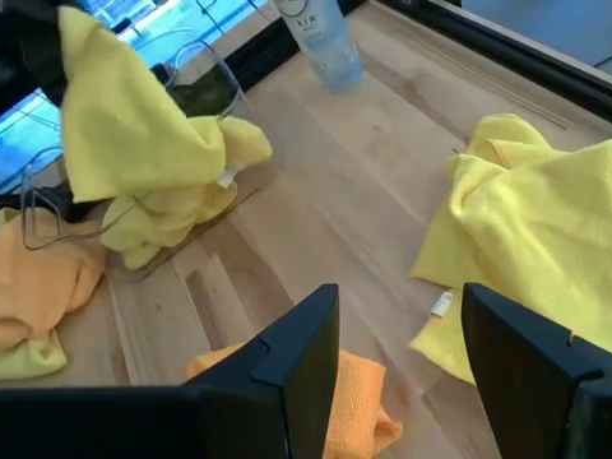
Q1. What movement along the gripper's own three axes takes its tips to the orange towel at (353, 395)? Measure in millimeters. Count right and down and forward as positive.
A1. [-19, 139, 117]

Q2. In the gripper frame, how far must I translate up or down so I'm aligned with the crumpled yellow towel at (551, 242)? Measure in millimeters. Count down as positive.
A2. 57

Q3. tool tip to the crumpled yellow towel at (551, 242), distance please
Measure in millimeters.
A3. 224

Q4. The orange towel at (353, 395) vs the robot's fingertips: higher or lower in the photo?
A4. lower

